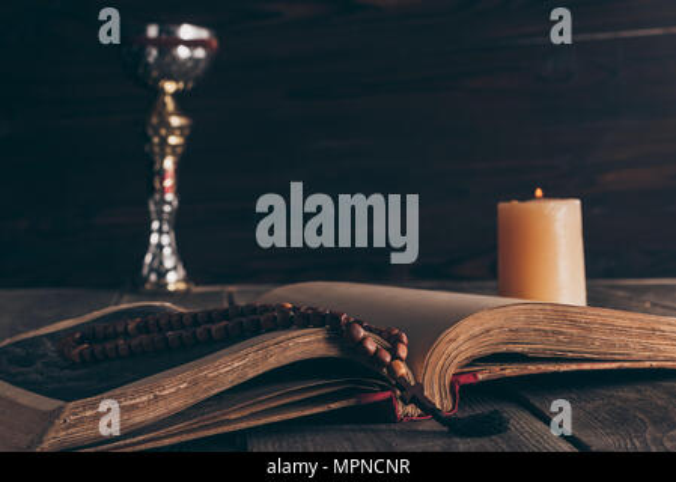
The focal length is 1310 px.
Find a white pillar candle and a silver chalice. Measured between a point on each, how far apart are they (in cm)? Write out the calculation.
White pillar candle: pixel (542, 250), depth ~ 95.7 cm
Silver chalice: pixel (167, 133), depth ~ 129.2 cm
Offset in the image plane ~ 33.7 cm
Depth offset = 129.2 - 95.7 = 33.5 cm
Total distance = sqrt(offset in the image plane**2 + depth offset**2) = sqrt(33.7**2 + 33.5**2) = 47.5 cm
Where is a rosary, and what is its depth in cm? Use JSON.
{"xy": [258, 324], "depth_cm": 73.3}
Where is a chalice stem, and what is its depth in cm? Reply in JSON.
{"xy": [164, 192], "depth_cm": 130.2}
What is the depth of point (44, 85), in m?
1.443
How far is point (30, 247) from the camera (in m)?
1.465
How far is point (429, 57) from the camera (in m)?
1.475
